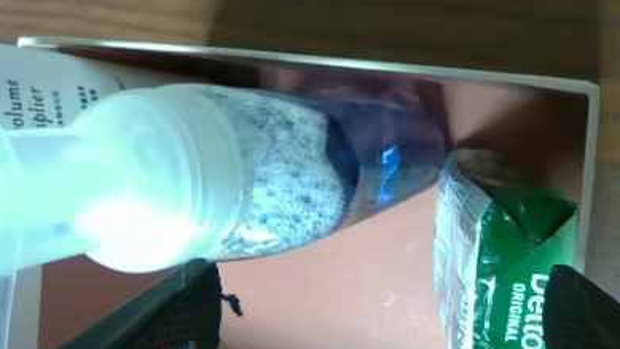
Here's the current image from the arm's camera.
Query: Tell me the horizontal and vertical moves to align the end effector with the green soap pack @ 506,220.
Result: Translate 30 mm to the right and 0 mm up.
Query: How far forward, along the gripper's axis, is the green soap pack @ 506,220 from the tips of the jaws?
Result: 26 mm in the pointing direction.
